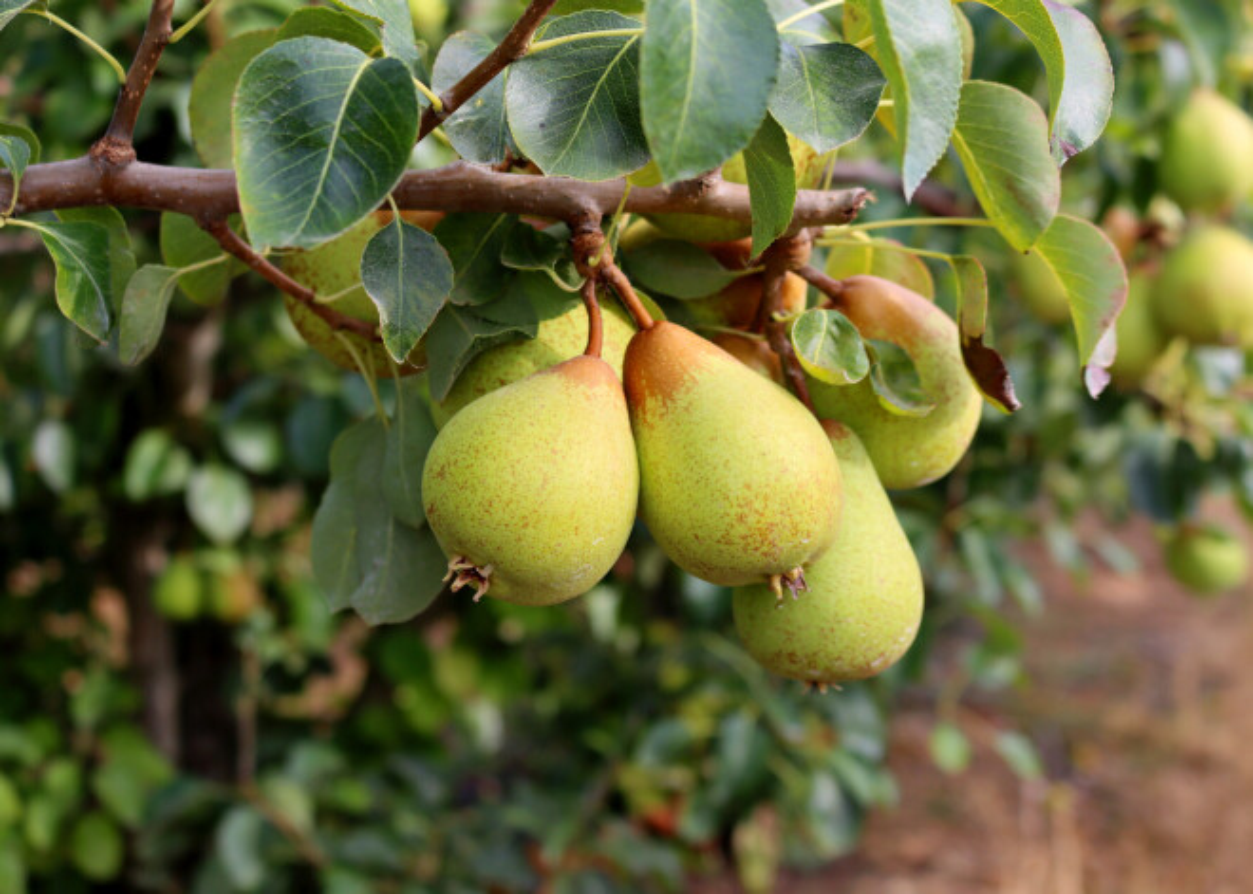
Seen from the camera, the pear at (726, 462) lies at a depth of 503 mm.
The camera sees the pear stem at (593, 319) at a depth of 533 mm.
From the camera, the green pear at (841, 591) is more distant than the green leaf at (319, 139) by 77 mm.
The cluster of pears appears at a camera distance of 505 mm.
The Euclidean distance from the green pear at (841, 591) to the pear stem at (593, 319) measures 122 mm.
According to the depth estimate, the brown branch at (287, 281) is 557 mm from the camera.
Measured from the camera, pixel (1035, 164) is 505 mm away.
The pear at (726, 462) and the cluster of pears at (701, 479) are 9 mm apart.
